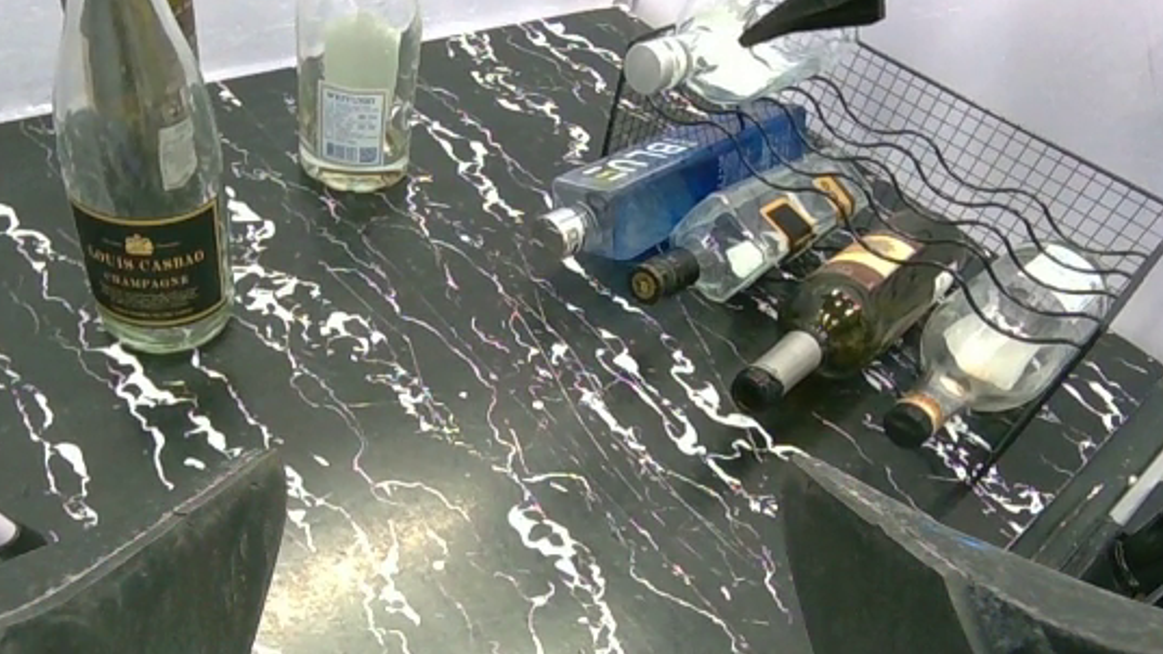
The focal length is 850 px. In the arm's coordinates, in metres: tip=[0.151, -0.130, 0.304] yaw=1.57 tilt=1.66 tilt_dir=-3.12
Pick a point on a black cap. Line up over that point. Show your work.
Black cap: at (672, 271)
Where the gripper would land: below the picture
Gap right in the picture ≈ 0.131 m
Gap up in the picture ≈ 0.356 m
Picture right, in the arm's axes = (cos(yaw), sin(yaw)) = (cos(1.57), sin(1.57)) = (0.001, 1.000)
Picture up, in the arm's axes = (-sin(yaw), cos(yaw)) = (-1.000, 0.001)
Move = gap right × picture right + gap up × picture up = 0.131 × (0.001, 1.000) + 0.356 × (-1.000, 0.001) = (-0.356, 0.131) m
Goal = tip + move = (0.151, -0.130) + (-0.356, 0.131) = (-0.205, 0.001) m
Distance to move = √((-0.356)² + 0.131²) = 0.379 m
Lined up already (within 0.02 m)? 0.379 ≥ 0.02, so no
